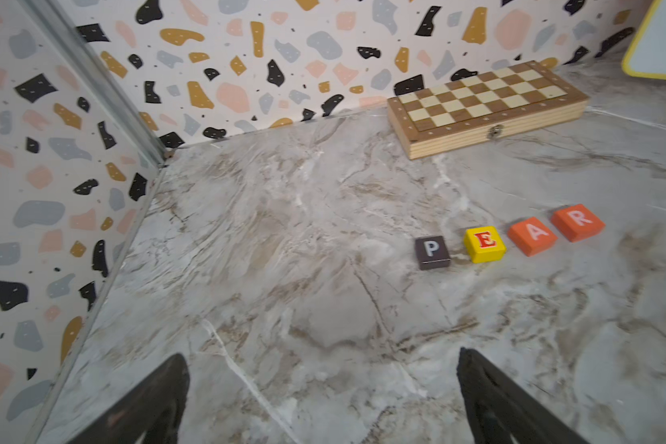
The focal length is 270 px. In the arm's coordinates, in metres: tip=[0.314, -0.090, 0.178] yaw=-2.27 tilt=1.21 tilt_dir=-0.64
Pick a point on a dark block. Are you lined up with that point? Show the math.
Dark block: pixel (433, 255)
Where the gripper would land, going straight down: (359, 427)
Error right in the image ≈ 0.089 m
Error up in the image ≈ 0.131 m
Image right, in the arm's axes = (cos(yaw), sin(yaw)) = (cos(-2.27), sin(-2.27)) = (-0.644, -0.765)
Image up, in the arm's axes = (-sin(yaw), cos(yaw)) = (0.765, -0.644)
Move = error right × image right + error up × image up = 0.089 × (-0.644, -0.765) + 0.131 × (0.765, -0.644) = (0.043, -0.152) m
Target = tip + move = (0.314, -0.090) + (0.043, -0.152) = (0.357, -0.242) m
Distance to move = √(0.043² + (-0.152)²) = 0.158 m
Lined up (within 0.02 m)? 0.158 ≥ 0.02, so no
